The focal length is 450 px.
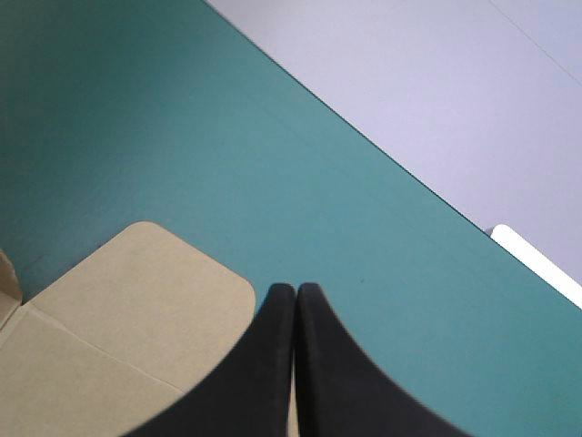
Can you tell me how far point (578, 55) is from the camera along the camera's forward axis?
668 millimetres

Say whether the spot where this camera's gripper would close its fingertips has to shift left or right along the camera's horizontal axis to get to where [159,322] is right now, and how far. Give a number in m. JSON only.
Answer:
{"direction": "left", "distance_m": 0.105}

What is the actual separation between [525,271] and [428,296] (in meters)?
0.144

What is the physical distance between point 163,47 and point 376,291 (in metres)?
0.308

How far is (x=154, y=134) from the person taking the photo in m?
0.396

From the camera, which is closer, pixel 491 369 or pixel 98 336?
pixel 98 336

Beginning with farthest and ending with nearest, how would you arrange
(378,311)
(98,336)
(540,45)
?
(540,45)
(378,311)
(98,336)

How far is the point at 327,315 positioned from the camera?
3.91 inches

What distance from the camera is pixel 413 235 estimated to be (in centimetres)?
48.0

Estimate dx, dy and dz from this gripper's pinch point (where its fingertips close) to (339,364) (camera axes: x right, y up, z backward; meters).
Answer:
(0.008, 0.002, 0.042)

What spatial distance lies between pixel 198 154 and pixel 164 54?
9.9 cm

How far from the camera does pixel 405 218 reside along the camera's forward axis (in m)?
0.482

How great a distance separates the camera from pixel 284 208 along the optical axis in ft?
1.403

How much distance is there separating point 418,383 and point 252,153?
27.2 cm

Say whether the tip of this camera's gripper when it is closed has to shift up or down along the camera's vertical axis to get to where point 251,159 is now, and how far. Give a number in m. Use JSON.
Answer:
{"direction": "up", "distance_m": 0.068}

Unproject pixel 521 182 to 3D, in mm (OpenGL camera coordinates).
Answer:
(284, 18, -556)

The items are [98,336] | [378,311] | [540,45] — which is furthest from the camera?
[540,45]

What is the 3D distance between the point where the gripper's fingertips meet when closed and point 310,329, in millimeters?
30

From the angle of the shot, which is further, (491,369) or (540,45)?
(540,45)

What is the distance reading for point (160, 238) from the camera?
374 millimetres

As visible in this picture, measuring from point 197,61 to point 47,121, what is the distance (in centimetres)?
14.3

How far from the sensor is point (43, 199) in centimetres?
34.9

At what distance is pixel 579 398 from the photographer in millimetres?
504

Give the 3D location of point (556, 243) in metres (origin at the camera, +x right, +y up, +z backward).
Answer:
(0.324, -0.056, -0.552)

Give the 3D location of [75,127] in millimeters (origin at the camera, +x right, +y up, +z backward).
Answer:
(-175, 58, -371)

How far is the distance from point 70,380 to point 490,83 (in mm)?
559
